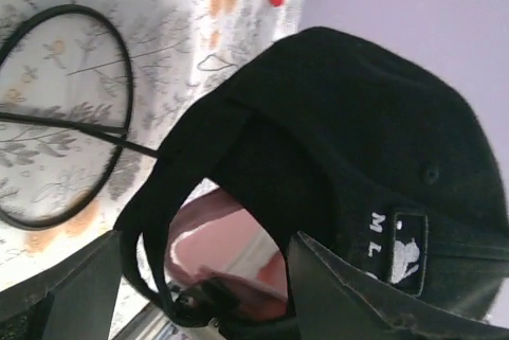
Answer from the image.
Which direction, right or left, do you sweep the black cap at pixel (334,139) to get it closer to the gripper, as the camera sees it?
=> Left
Suppose the planner flips the frame vertically. Which side, left or right, holds the white logo at pixel (405,253)?
=> Right
Would a line sliding down from the top of the photo reach the white logo at pixel (405,253) before the black cap at pixel (334,139)?
=> No
With y growing downward, would a filter keeping objects whose y is greater than the y of the white logo at pixel (405,253) keep the black cap at pixel (334,139)?
=> No
